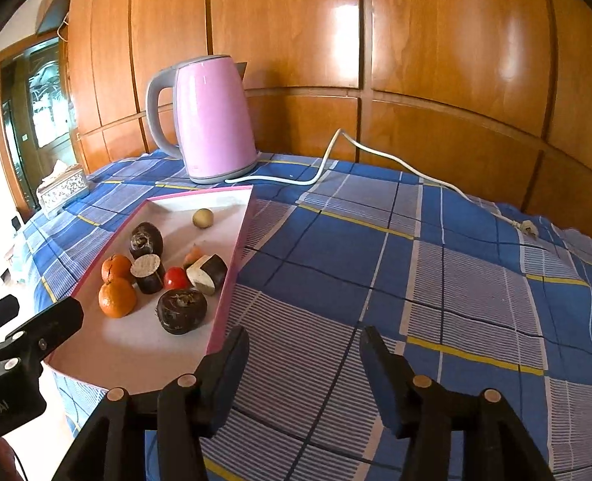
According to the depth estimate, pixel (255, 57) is 0.468 metres from the camera.
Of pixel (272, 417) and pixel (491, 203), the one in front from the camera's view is pixel (272, 417).
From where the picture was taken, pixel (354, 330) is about 0.200 metres away.
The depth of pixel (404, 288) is 0.239 metres.
